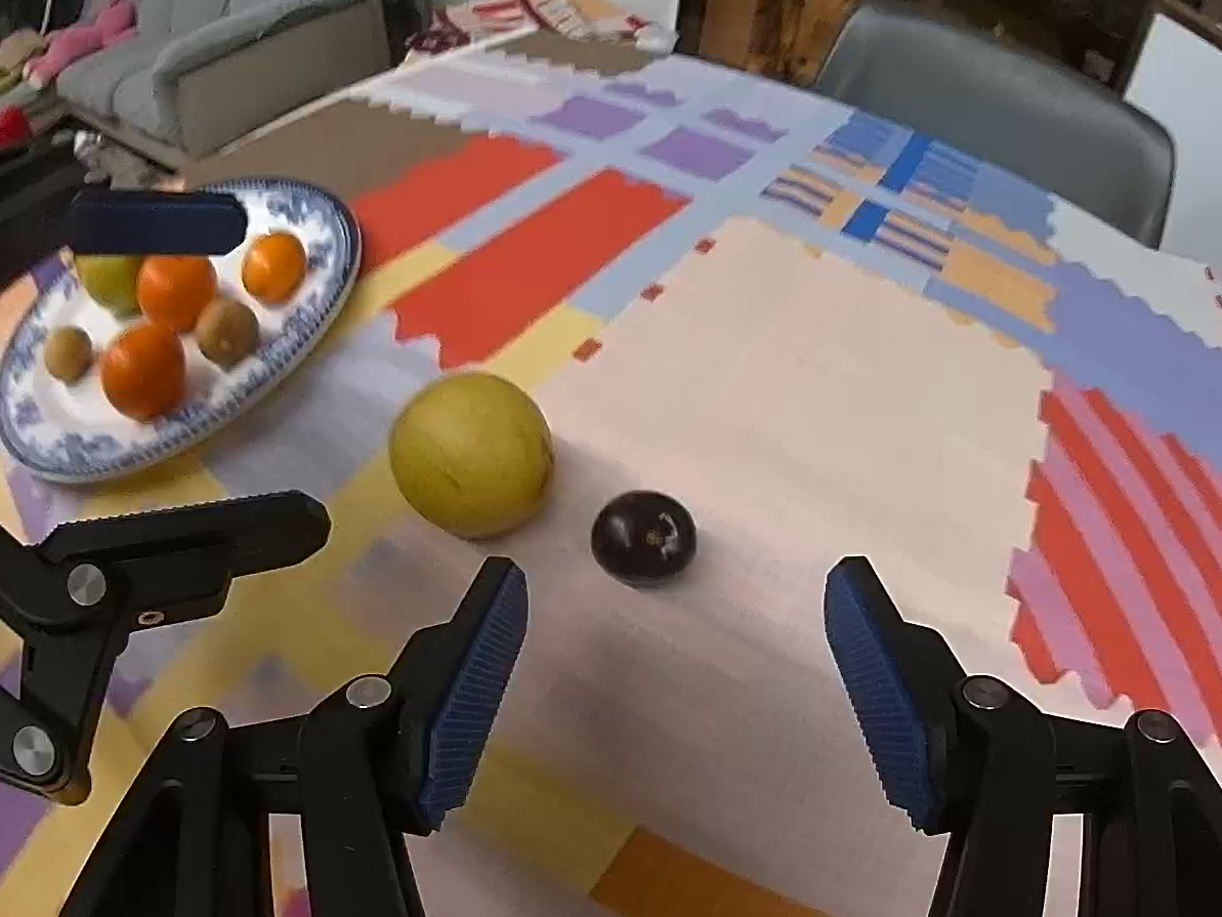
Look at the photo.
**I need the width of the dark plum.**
~30 millimeters

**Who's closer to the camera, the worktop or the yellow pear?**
the yellow pear

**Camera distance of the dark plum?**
~170 millimeters

